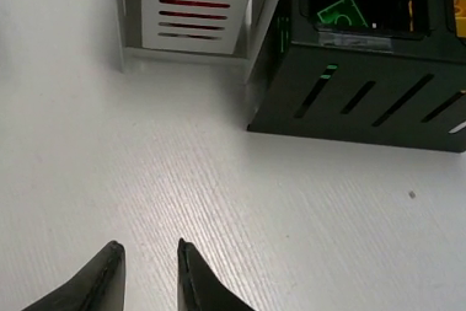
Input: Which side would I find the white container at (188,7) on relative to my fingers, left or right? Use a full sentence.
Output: With the gripper as reference, the white container at (188,7) sits to the right.
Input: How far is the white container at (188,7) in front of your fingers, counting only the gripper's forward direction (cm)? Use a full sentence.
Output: Counting only the direction the gripper points, the white container at (188,7) is ahead of the jaw tips by 24.1 cm.
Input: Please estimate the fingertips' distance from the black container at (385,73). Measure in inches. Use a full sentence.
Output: From the fingertips, the distance to the black container at (385,73) comes to 9.1 in.
